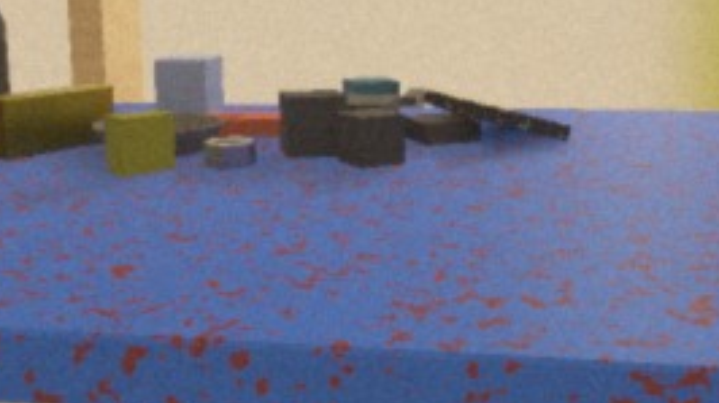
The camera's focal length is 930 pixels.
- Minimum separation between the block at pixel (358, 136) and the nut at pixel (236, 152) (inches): 2.2
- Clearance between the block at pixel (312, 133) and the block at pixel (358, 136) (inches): 0.5
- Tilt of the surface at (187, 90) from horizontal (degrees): 90
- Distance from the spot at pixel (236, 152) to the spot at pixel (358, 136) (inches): 3.3
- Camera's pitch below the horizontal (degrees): 14
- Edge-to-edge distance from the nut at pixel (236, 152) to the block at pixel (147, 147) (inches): 0.8
